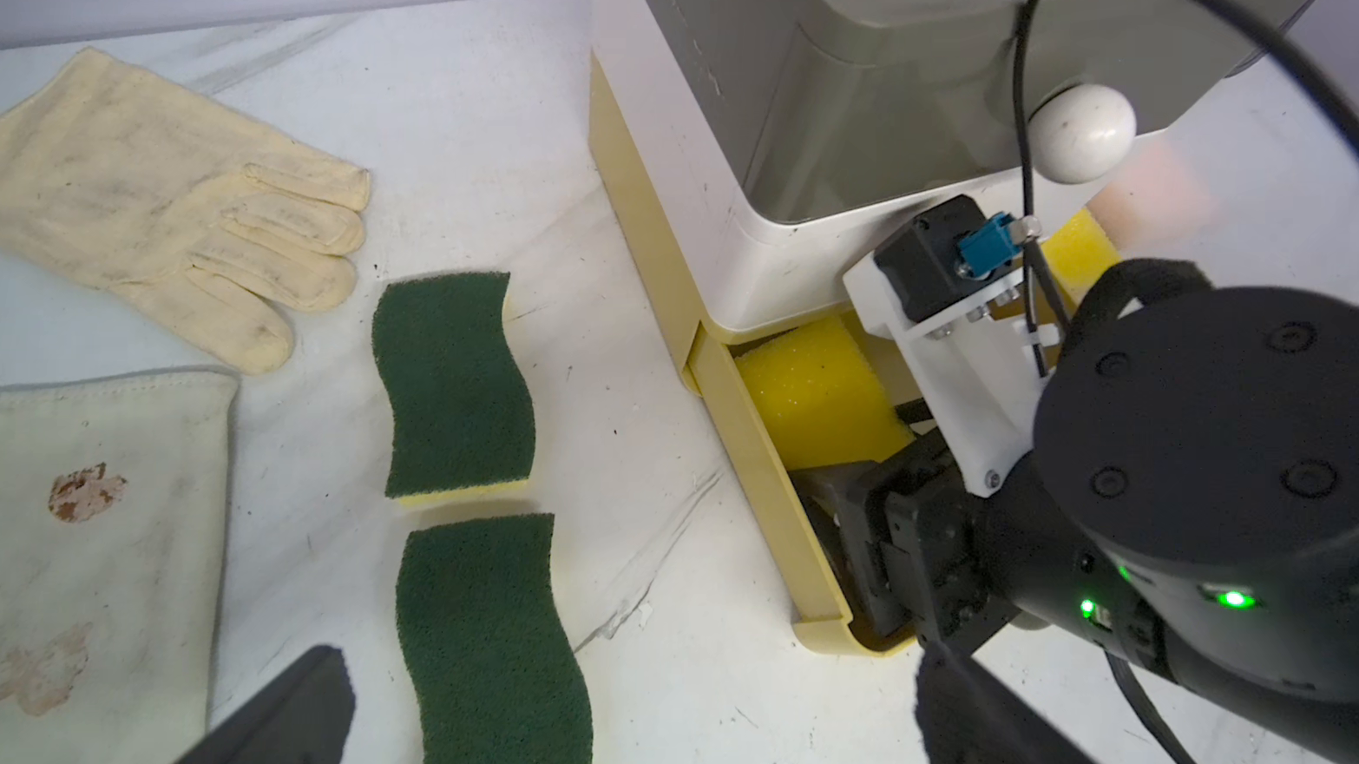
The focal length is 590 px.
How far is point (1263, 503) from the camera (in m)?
0.10
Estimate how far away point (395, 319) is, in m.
0.31
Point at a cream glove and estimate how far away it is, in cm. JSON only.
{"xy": [119, 180], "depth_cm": 35.2}
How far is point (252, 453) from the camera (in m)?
0.30
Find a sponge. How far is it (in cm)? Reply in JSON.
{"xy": [483, 643], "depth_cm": 25.1}
